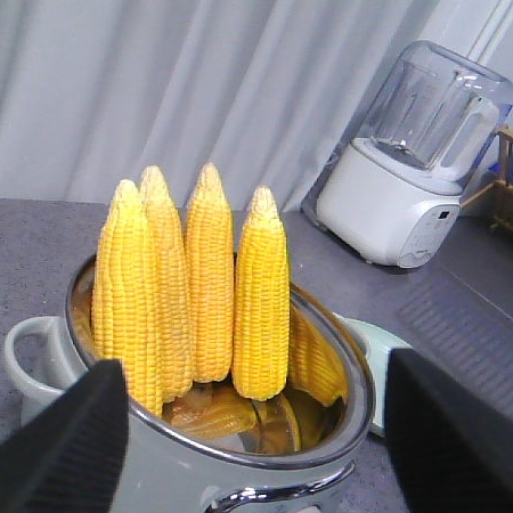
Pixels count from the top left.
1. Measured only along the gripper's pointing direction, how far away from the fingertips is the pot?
0.156 meters
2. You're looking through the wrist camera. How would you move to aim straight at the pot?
right 0.004 meters, then down 0.177 meters
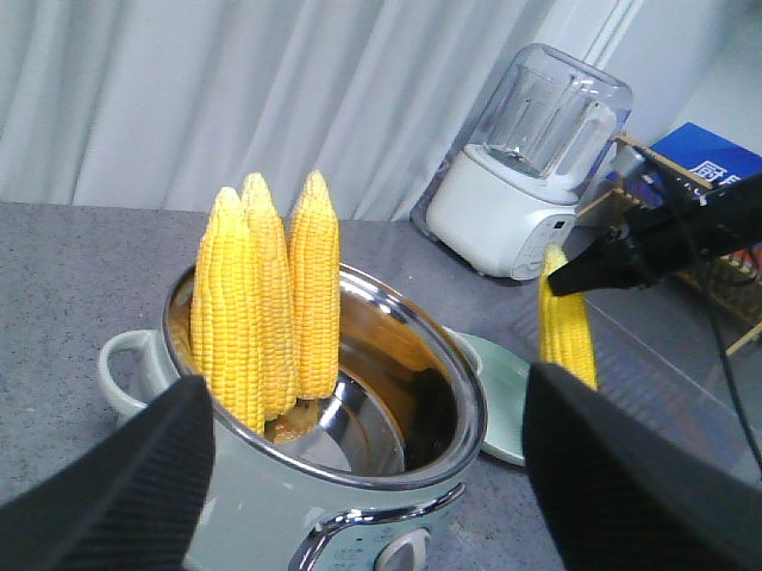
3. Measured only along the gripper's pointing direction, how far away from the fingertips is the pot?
0.154 meters
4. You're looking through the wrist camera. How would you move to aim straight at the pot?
left 0.007 meters, then down 0.159 meters
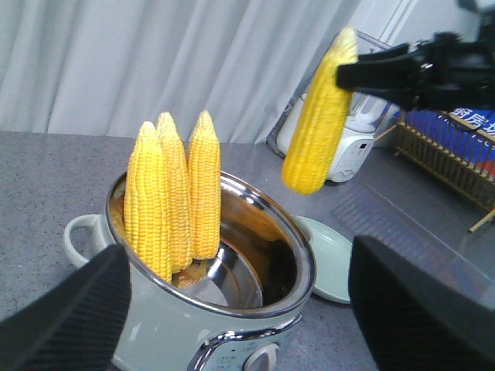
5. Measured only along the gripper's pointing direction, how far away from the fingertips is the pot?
0.155 meters
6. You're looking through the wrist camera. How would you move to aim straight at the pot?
left 0.002 meters, then down 0.167 meters
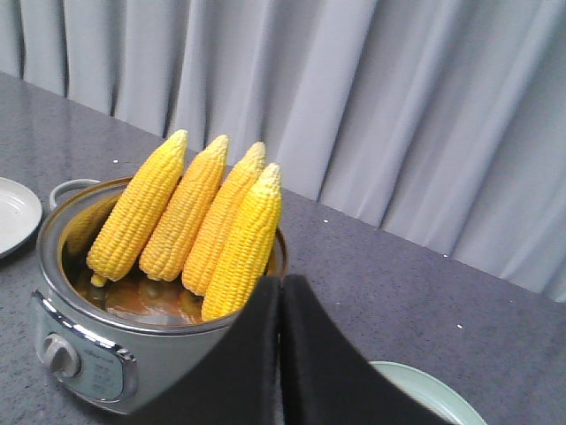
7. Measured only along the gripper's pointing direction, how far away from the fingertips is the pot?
0.179 meters
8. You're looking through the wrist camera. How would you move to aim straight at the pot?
left 0.126 meters, then down 0.156 meters
